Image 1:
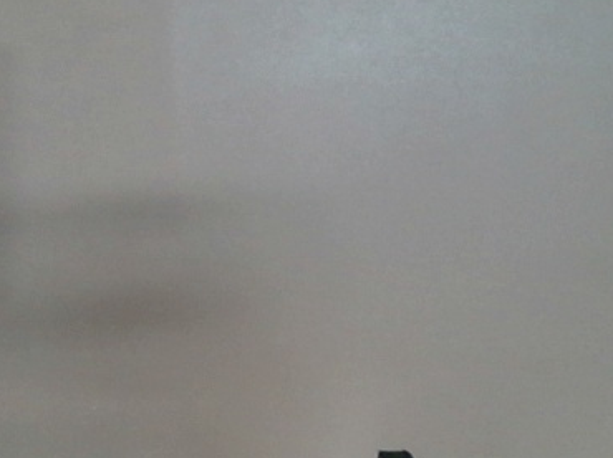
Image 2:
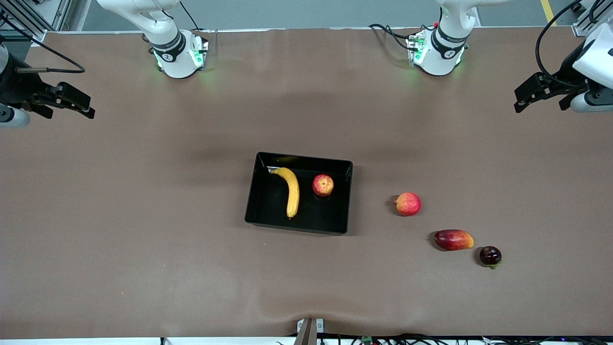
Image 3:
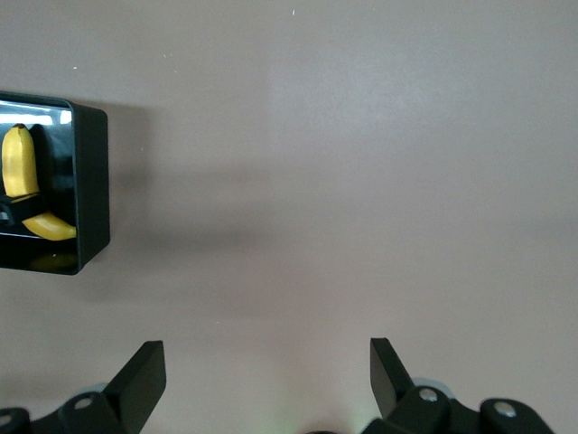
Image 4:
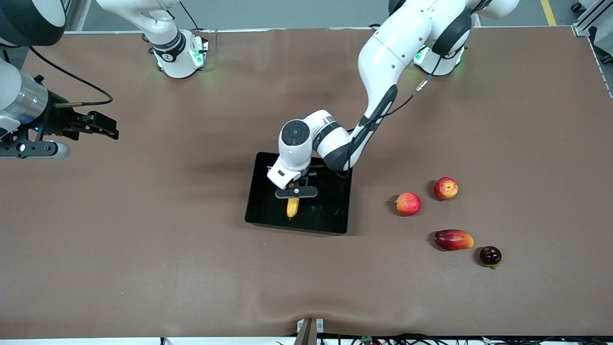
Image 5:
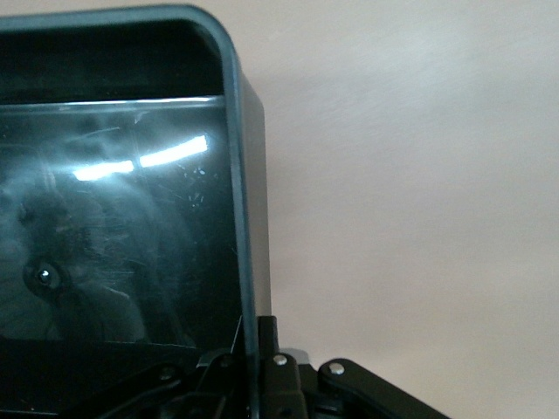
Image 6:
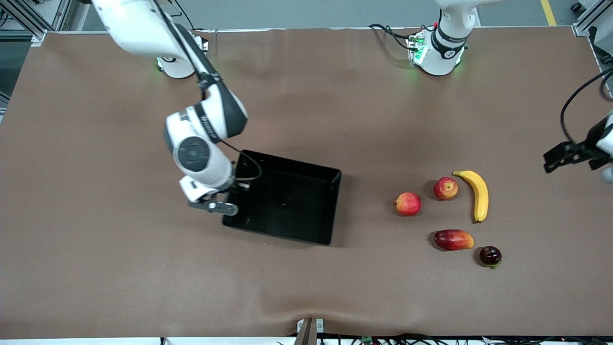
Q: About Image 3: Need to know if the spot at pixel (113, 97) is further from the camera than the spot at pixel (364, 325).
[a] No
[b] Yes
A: a
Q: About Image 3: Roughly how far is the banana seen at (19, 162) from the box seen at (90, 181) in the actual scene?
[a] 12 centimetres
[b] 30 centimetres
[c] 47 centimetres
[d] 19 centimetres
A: a
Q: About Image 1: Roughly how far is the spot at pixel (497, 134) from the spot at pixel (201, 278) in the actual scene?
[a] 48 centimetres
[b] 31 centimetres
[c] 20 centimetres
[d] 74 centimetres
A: b
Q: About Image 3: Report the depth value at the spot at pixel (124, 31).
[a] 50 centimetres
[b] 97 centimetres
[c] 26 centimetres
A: a
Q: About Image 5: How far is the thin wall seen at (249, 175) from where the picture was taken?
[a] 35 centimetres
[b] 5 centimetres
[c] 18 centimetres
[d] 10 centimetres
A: d
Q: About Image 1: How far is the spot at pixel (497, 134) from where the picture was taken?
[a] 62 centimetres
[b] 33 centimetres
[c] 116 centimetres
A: a
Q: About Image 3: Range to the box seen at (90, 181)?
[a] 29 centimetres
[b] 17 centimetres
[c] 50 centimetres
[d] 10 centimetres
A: c
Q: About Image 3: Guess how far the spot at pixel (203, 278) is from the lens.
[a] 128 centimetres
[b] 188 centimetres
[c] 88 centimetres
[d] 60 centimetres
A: d
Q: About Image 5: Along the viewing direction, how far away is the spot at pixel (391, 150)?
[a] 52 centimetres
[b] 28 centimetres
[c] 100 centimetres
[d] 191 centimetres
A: b
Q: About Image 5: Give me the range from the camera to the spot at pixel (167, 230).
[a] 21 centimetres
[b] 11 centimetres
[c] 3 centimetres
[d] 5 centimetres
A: a
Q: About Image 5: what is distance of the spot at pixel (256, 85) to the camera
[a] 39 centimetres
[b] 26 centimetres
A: b
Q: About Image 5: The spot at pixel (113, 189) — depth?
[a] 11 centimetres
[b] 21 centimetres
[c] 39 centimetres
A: b
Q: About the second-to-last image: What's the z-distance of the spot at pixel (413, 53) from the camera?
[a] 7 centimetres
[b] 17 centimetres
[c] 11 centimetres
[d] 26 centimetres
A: d
